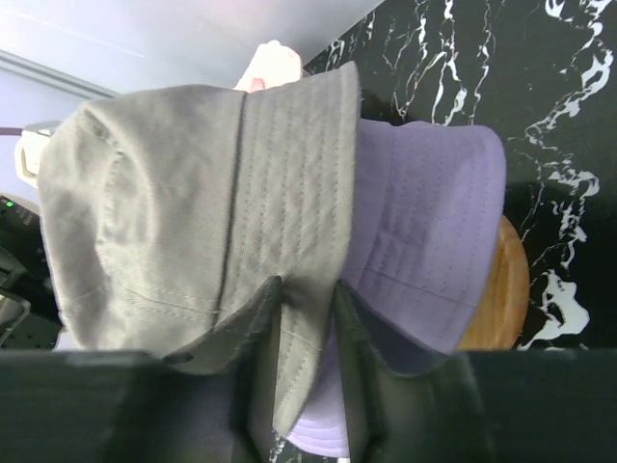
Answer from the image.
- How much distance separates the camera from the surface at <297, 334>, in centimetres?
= 13.6
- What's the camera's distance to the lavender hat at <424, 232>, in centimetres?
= 14.9
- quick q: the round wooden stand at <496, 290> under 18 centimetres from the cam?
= no
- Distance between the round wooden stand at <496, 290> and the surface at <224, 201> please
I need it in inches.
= 7.3
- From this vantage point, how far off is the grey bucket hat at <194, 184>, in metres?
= 0.143
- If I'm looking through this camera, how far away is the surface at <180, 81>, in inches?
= 29.9
